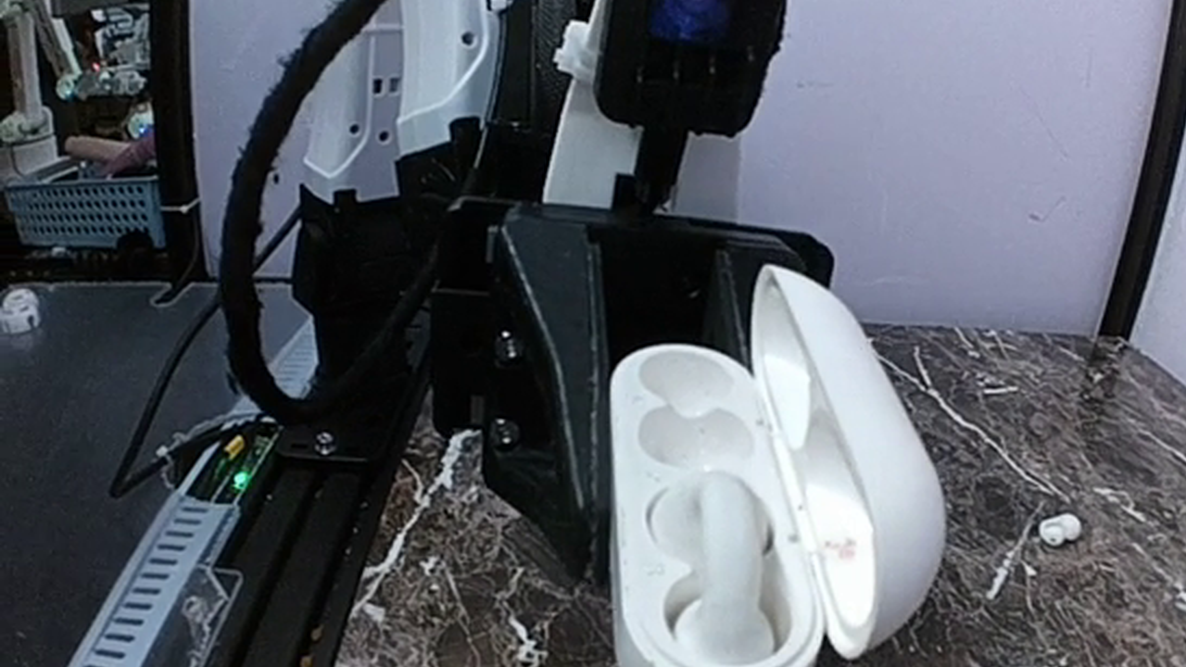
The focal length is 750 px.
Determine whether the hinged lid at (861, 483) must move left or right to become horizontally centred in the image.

left

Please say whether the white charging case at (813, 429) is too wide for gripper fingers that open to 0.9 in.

yes

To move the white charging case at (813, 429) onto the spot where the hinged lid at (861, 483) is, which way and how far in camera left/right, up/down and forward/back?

right by 0.1 in; down by 0.2 in; back by 0.7 in

